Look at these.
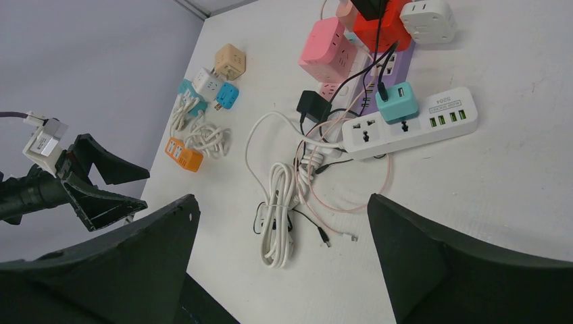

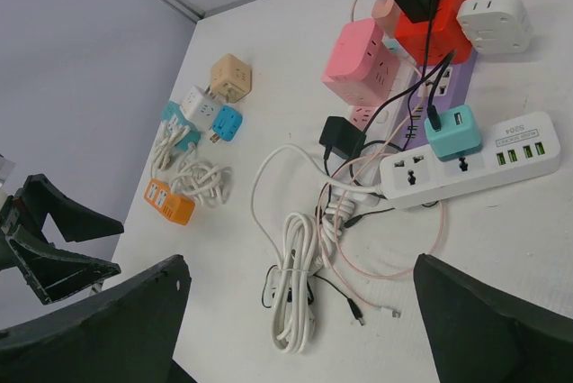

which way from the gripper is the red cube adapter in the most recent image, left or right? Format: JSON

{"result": "right"}

